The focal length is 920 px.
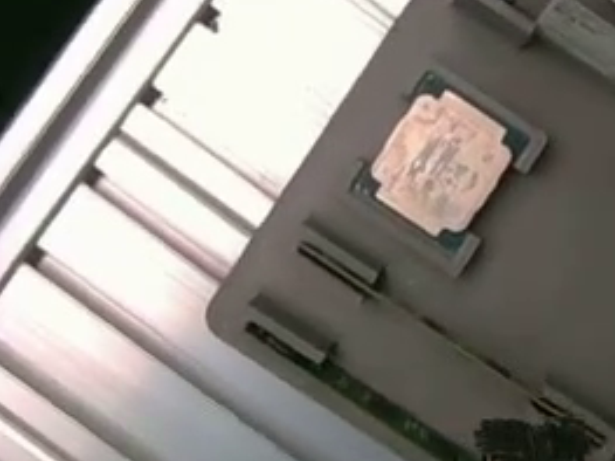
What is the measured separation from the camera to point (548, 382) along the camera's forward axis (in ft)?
1.169

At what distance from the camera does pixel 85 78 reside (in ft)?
1.266

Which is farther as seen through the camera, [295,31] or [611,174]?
[295,31]

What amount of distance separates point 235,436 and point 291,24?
0.548 ft

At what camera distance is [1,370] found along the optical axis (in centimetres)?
40.1

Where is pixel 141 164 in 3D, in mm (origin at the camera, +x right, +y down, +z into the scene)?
(-65, -27, 386)

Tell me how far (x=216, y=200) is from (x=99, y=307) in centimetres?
6.5

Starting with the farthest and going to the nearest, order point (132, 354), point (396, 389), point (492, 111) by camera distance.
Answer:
1. point (132, 354)
2. point (396, 389)
3. point (492, 111)

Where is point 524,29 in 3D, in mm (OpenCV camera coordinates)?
(76, -71, 313)

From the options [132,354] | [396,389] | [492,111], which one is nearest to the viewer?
[492,111]

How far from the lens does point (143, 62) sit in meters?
0.382

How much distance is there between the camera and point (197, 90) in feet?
1.246

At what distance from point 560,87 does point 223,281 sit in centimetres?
15.3

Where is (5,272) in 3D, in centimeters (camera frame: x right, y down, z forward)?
(-12.0, 1.6, 39.8)

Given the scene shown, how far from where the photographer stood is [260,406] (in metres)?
0.383

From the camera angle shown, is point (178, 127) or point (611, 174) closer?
point (611, 174)

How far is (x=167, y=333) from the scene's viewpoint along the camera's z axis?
38.8cm

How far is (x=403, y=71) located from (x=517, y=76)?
0.045 metres

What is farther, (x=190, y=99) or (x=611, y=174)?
(x=190, y=99)

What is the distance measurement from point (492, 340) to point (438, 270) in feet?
0.114

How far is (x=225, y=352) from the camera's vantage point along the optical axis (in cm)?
38.3

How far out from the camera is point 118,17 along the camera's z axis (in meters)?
0.380

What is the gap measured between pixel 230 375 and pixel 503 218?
127mm
